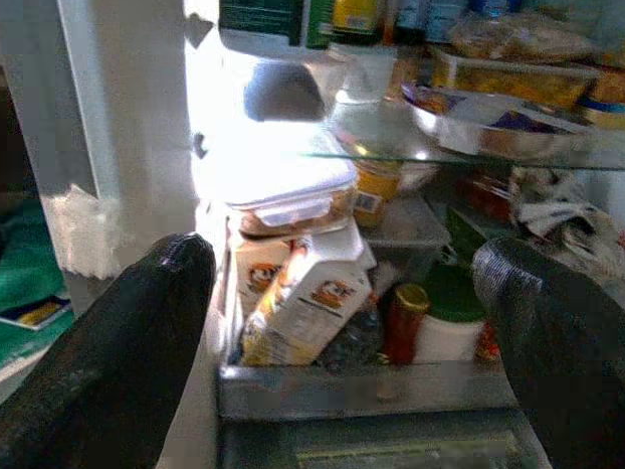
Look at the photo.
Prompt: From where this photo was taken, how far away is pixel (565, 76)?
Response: That's 41.8cm.

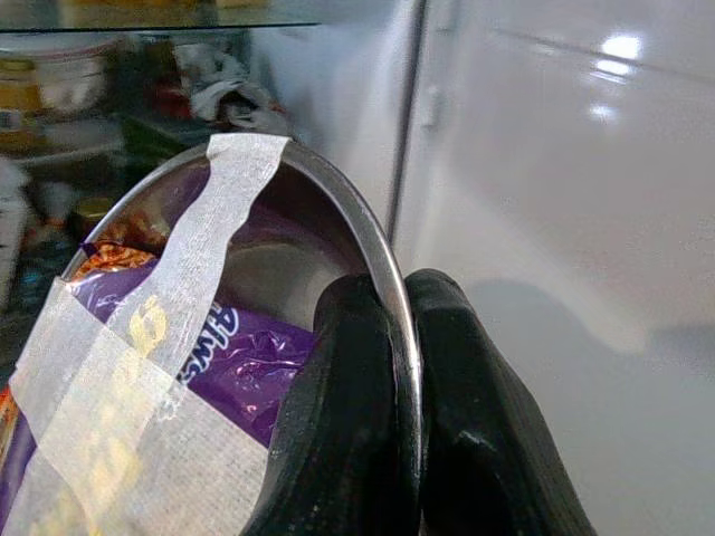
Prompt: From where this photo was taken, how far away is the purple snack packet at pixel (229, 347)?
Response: That's 11.1cm.

